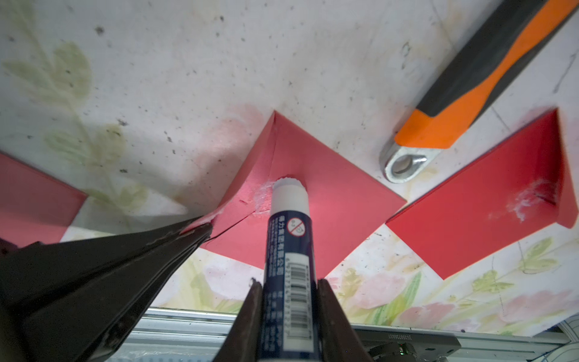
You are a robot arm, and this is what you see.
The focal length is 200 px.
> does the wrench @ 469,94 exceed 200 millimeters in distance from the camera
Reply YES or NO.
NO
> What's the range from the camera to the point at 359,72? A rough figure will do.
98 millimeters
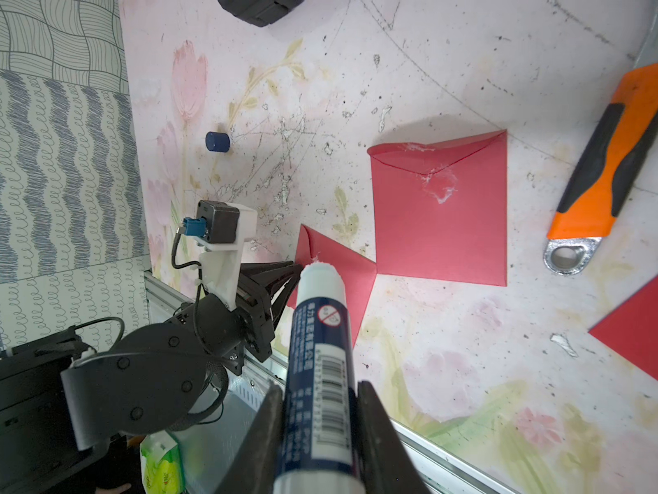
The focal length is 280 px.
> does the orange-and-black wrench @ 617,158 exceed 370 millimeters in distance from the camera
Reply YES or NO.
NO
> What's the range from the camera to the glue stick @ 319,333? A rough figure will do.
100 millimeters
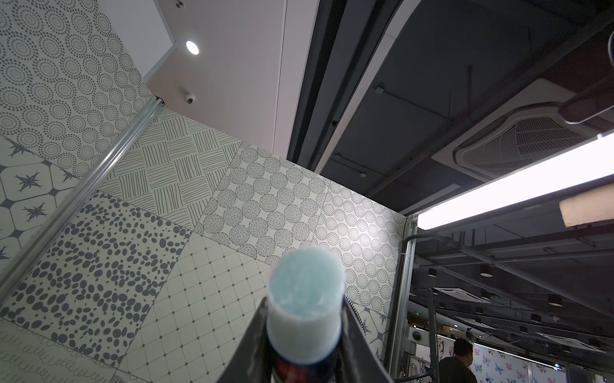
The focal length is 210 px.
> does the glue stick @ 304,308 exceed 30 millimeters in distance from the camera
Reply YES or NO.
YES
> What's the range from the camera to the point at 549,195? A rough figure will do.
403 millimeters
